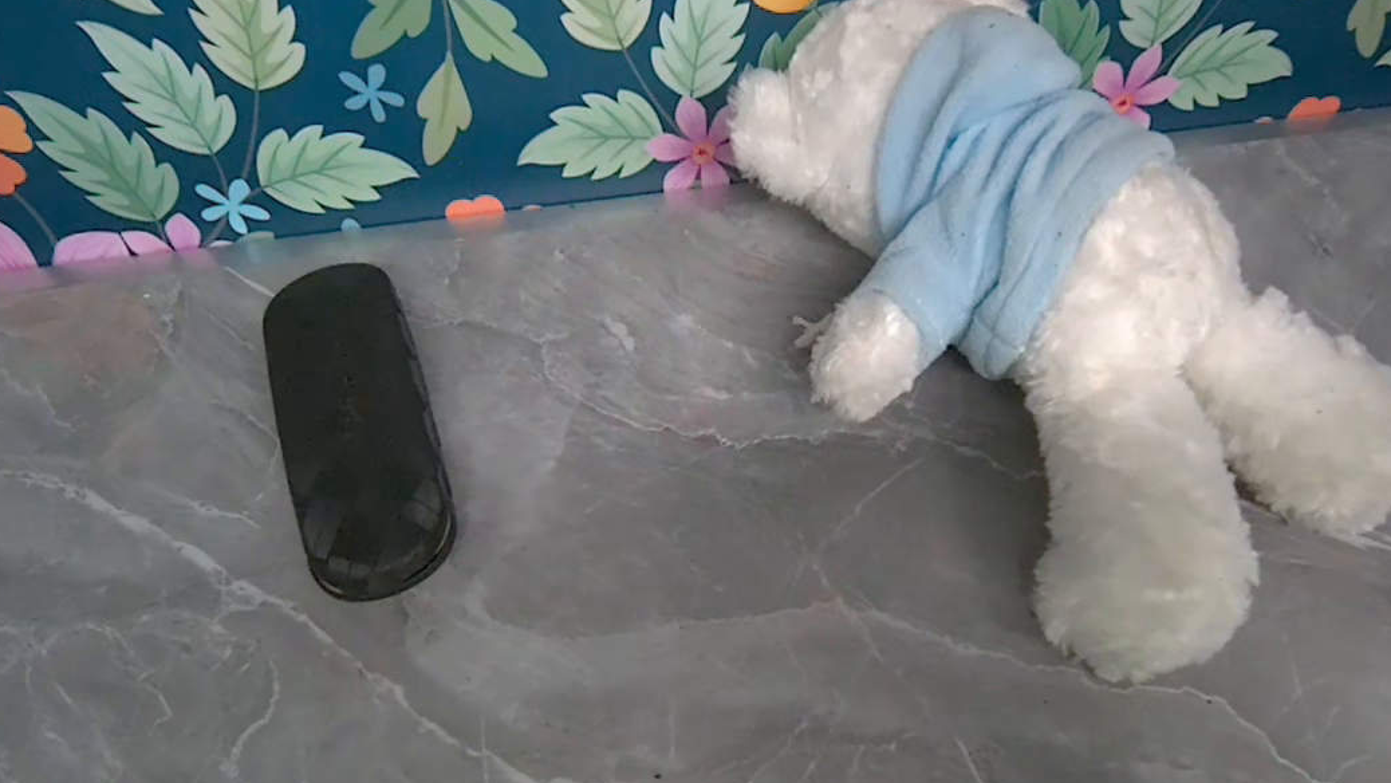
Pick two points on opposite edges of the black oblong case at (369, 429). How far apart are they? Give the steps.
Physical size ≈ 6.0 cm
Edges: (283, 449), (431, 415)
Apparent size = sqrt((431 - 283)^2 + (449 - 415)^2) = 152 px
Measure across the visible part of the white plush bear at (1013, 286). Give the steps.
Physical size ≈ 25.3 cm
Edges: (793, 59), (1244, 525)
Apparent size = sqrt((1244 - 793)^2 + (525 - 59)^2) = 649 px
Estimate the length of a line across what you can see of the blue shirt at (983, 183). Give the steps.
Physical size ≈ 11.3 cm
Edges: (895, 302), (1074, 62)
Apparent size = sqrt((1074 - 895)^2 + (302 - 62)^2) = 299 px
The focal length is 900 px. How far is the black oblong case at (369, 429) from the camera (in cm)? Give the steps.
Distance = focal length * physical size / apparent size = 900 * 6.0 / 152 = 35.5 cm
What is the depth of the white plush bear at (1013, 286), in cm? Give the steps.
Distance = focal length * physical size / apparent size = 900 * 25.3 / 649 = 35.1 cm
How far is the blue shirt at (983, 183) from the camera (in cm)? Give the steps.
Distance = focal length * physical size / apparent size = 900 * 11.3 / 299 = 34.0 cm
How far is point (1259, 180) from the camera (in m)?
0.499
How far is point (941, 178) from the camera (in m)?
0.360
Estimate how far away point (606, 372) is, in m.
0.427
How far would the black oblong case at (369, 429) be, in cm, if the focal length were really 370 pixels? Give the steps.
Distance = focal length * physical size / apparent size = 370 * 6.0 / 152 = 14.6 cm
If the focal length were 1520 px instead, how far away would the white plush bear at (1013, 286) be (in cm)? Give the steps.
Distance = focal length * physical size / apparent size = 1520 * 25.3 / 649 = 59.3 cm
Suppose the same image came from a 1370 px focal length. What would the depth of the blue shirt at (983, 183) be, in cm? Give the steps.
Distance = focal length * physical size / apparent size = 1370 * 11.3 / 299 = 51.8 cm
